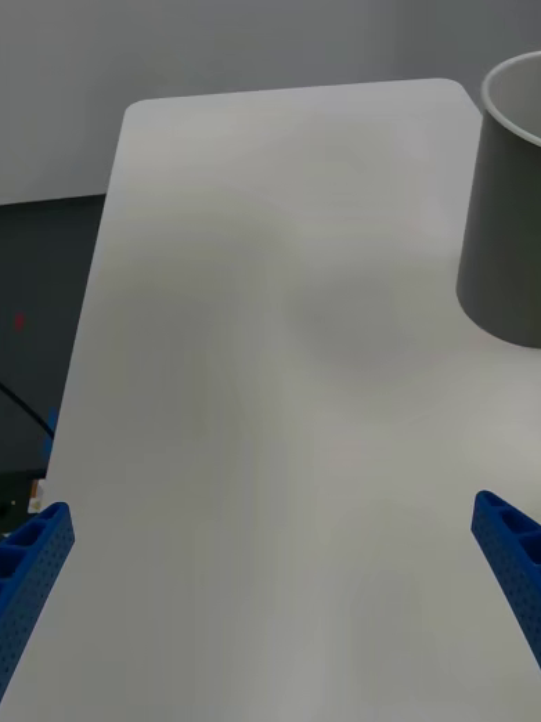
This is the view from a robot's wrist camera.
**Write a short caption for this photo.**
Gripper over a nearly empty table

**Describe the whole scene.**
A pale tabletop with rounded corners fills most of the view, with a dark gray, open-topped container standing at its right side. Two blue gripper fingers reach in from the lower left and lower right edges. Beyond the table are a plain gray wall and a dark area with a black cable.

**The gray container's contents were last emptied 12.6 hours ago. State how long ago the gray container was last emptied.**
12.6 hours ago

**what is distance of point (61, 212) to the camera**
1.881 metres, roughly.

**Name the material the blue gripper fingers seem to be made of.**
Plastic or rubber

